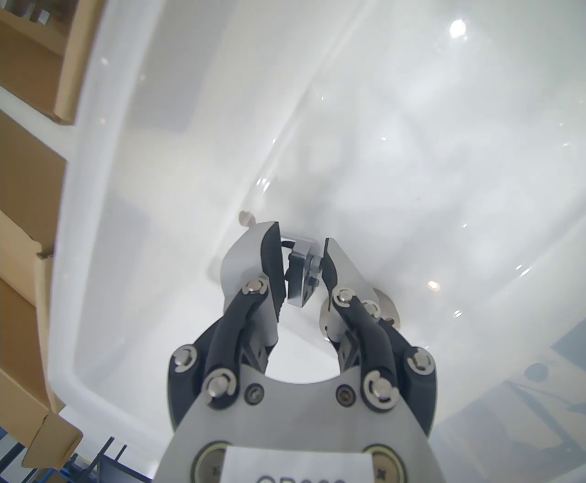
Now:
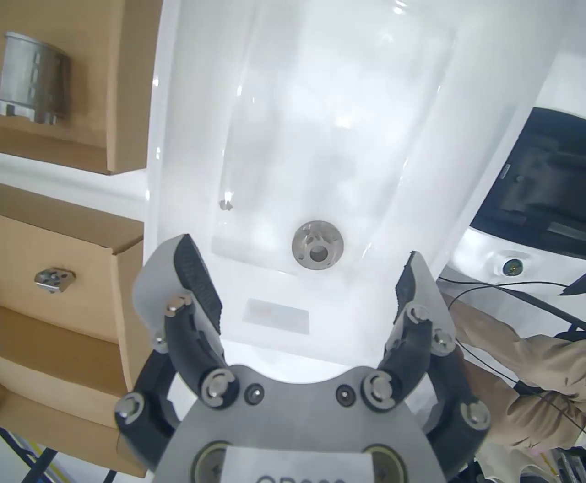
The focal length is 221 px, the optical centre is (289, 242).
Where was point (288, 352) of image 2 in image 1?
hidden
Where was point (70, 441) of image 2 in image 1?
out of view
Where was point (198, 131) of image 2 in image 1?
[245, 97]
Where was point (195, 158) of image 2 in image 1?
[227, 137]
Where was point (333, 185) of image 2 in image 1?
[418, 249]
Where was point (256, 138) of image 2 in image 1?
[331, 139]
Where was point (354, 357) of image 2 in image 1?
hidden
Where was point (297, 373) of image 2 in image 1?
hidden
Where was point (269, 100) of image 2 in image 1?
[378, 86]
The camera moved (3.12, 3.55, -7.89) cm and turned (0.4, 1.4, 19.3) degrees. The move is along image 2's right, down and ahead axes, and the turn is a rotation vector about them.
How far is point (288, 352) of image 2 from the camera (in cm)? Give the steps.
Match in image 1: hidden, so can't triangulate
Depth ≈ 30.5 cm
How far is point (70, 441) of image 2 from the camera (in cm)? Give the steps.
Match in image 1: out of view, so can't triangulate
Depth ≈ 32.5 cm
